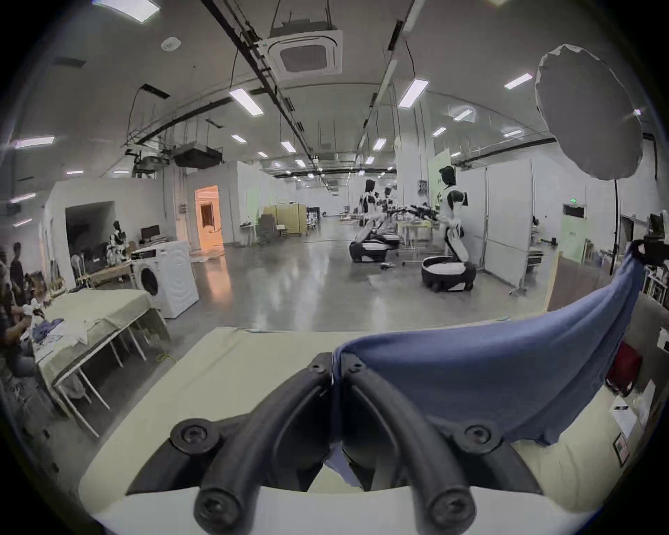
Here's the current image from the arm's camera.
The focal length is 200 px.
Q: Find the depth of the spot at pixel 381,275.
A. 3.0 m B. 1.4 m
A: A
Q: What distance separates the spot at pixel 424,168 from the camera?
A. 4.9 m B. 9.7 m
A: A
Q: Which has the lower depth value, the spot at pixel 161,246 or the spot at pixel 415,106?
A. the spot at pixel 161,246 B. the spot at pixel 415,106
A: A
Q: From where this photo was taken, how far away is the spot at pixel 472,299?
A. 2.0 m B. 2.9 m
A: A
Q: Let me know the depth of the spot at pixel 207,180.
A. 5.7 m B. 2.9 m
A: A
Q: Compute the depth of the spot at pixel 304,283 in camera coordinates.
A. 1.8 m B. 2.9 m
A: B
